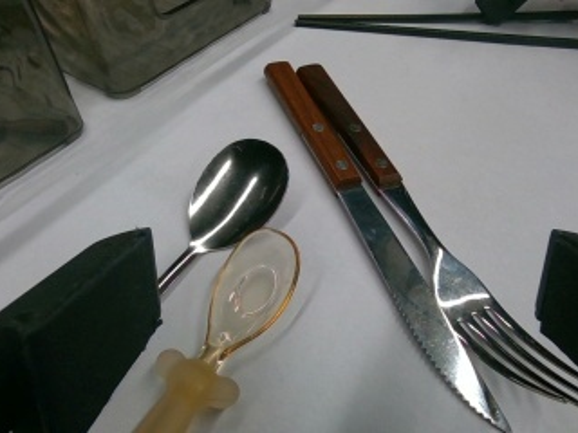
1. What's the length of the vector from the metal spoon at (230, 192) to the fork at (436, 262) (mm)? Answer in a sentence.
The distance separating the metal spoon at (230, 192) and the fork at (436, 262) is roughly 89 mm.
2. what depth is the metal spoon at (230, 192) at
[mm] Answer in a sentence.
The metal spoon at (230, 192) lies at roughly 162 mm from the camera.
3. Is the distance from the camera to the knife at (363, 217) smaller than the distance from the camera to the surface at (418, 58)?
yes
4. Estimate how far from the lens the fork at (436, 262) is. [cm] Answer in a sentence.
The depth of the fork at (436, 262) is 15.6 cm.
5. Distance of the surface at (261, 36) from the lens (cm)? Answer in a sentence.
The surface at (261, 36) lies at roughly 26.6 cm from the camera.
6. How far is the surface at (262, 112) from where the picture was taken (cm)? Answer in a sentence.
In camera coordinates, the surface at (262, 112) has a depth of 21.5 cm.
